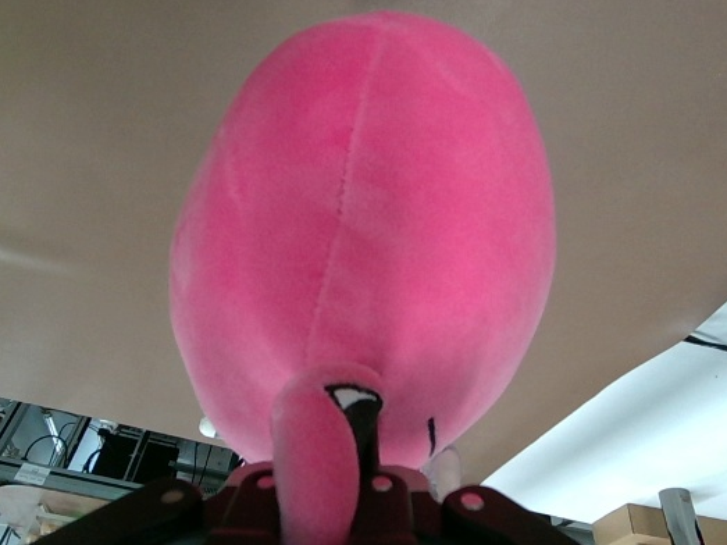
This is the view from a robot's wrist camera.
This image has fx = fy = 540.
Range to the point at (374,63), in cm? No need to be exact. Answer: approx. 16 centimeters
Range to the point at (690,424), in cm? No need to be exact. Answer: approx. 90 centimeters
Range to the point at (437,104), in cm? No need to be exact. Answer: approx. 16 centimeters
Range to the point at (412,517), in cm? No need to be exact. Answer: approx. 11 centimeters
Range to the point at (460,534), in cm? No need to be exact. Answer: approx. 11 centimeters
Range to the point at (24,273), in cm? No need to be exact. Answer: approx. 77 centimeters
